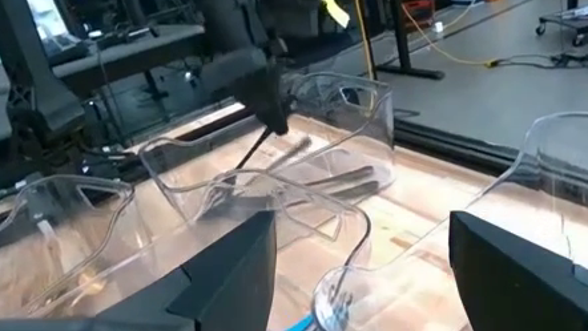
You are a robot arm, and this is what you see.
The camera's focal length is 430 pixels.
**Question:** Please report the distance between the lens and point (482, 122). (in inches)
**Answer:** about 96.6 in

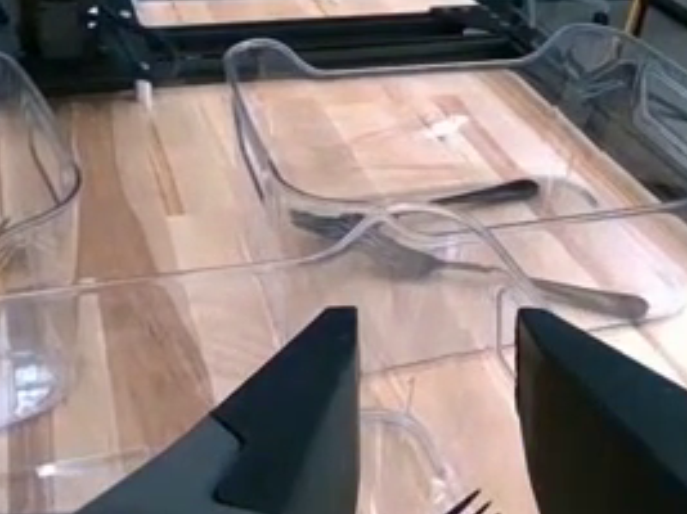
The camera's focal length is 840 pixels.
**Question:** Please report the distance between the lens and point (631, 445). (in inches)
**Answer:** about 2.8 in

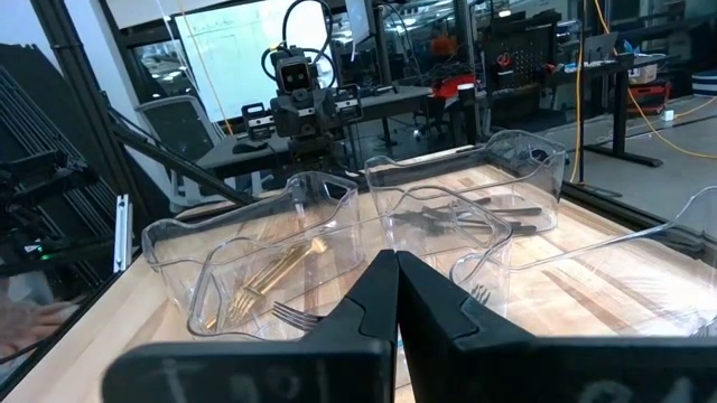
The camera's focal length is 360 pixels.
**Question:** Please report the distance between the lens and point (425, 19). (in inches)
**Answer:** about 136.4 in

